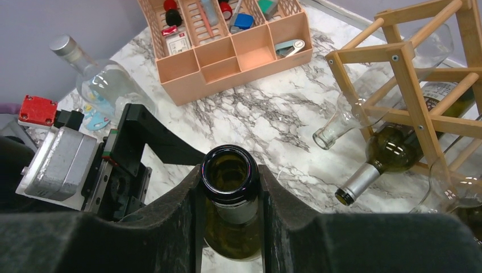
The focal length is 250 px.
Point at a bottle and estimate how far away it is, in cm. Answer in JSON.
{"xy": [228, 172], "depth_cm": 13.9}
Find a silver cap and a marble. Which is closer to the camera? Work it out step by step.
Silver cap: pixel (62, 45), depth ≈ 34.7 cm
Marble: pixel (265, 116), depth ≈ 52.3 cm
Comparison: 34.7 < 52.3
Closer to the camera: silver cap
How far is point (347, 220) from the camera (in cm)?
3.4
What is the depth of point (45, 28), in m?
0.535
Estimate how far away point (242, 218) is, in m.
0.145
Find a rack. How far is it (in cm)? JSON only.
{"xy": [228, 60], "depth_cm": 51.7}
